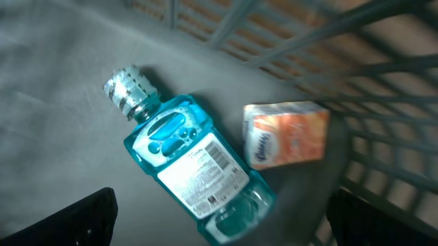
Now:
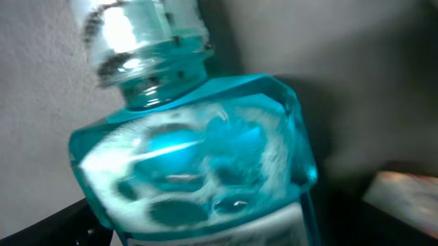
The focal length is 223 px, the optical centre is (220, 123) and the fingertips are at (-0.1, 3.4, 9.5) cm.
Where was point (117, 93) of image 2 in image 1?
[134, 121]
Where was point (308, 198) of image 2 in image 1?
[214, 129]
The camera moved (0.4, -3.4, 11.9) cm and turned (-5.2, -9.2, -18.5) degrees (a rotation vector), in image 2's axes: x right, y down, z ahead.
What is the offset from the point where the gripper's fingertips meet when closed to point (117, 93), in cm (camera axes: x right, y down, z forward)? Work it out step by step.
Same point in image 1: (134, 121)
Lens distortion: small
Corrected for the turn = (134, 121) rotated by (5.2, 9.2, 18.5) degrees = (180, 81)
Shift in x = 180 - 117 = 63 px
Pixels from centre = 180 - 220 = -40 px
Depth = (focal length * move right - pixels from centre * move ahead) / shift = (223 * 0.4 - (-40) * 11.9) / 63 = (89.2 - (-476)) / 63 = 565.2 / 63 = 9.0 cm
Right of the camera = (x - centre x) * depth / focal length = (117 - 220) * 9.0 / 223 = -4.2 cm
Down from the camera = (y - centre y) * depth / focal length = (93 - 123) * 9.0 / 223 = -1.2 cm
From the fingertips = (right, down, depth) - fingertips = (-4.2, -1.2, 9.0) - (-0.1, 3.4, 9.5) = (-4.1, -4.6, -0.5) cm
Would closing now pinch that exact spot? no
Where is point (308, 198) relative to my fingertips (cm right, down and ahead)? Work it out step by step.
Same point in image 1: (214, 129)
Lens distortion: small
Corrected for the turn = (214, 129) rotated by (5.2, 9.2, 18.5) degrees = (251, 113)
Shift in y = 113 - 198 = -85 px
Pixels from centre = 113 - 123 = -10 px
Depth = (focal length * move down - pixels from centre * move ahead) / shift = (223 * (-3.4) - (-10) * 11.9) / (-85) = (-758.2 - (-119)) / (-85) = -639.2 / (-85) = 7.5 cm
Right of the camera = (x - centre x) * depth / focal length = (308 - 220) * 7.5 / 223 = 3.0 cm
Down from the camera = (y - centre y) * depth / focal length = (198 - 123) * 7.5 / 223 = 2.5 cm
From the fingertips = (right, down, depth) - fingertips = (3.0, 2.5, 7.5) - (-0.1, 3.4, 9.5) = (3.1, -0.9, -2.0) cm
Would closing now pinch that exact spot? maybe
